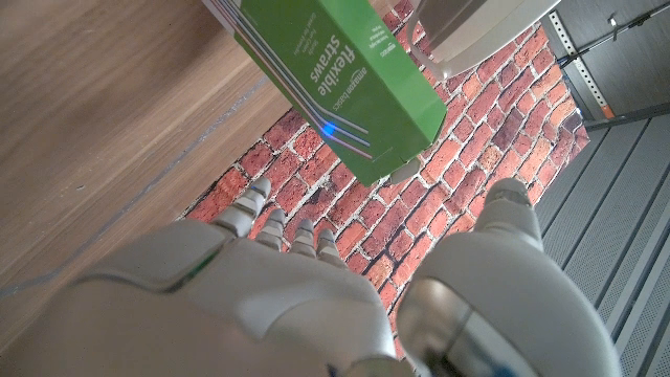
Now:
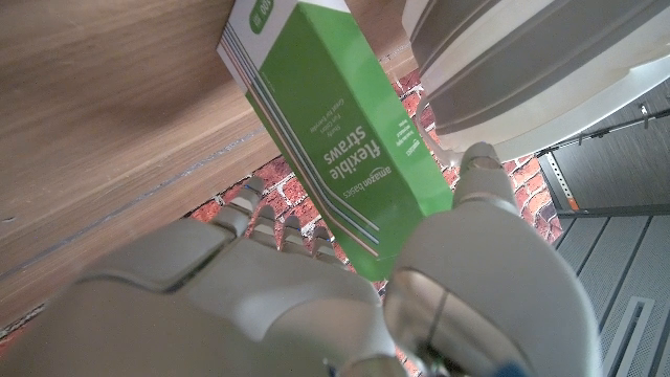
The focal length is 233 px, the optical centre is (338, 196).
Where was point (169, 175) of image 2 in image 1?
[189, 141]
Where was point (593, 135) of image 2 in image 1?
[631, 25]
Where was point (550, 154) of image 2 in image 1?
[578, 59]
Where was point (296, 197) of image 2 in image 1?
[308, 152]
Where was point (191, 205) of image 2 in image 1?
[214, 175]
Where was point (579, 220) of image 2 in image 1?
[614, 128]
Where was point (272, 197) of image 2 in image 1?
[285, 156]
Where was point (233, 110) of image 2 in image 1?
[230, 64]
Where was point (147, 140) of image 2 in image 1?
[163, 104]
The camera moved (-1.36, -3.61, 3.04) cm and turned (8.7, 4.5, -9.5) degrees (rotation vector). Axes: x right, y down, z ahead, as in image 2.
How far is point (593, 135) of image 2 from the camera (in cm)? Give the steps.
Same point in image 1: (631, 25)
Lens distortion: small, but non-square pixels can throw off triangulation
Estimated depth ~ 162.6 cm
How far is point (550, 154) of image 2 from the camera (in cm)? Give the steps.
Same point in image 1: (578, 59)
Lens distortion: small, but non-square pixels can throw off triangulation
Estimated depth ~ 186.8 cm
